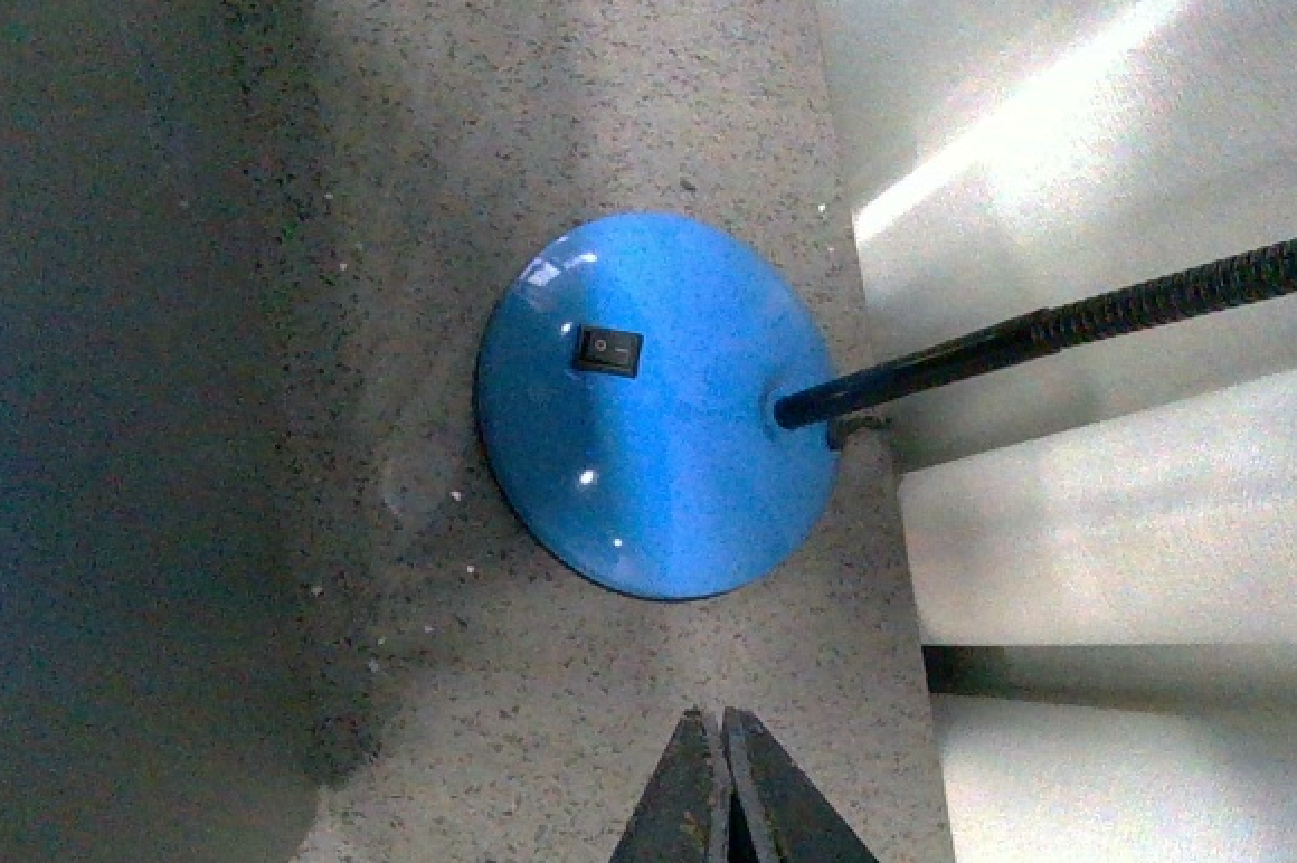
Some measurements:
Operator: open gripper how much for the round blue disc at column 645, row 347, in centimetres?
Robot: 10.4 centimetres
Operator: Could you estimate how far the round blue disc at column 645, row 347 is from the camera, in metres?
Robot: 0.301 metres
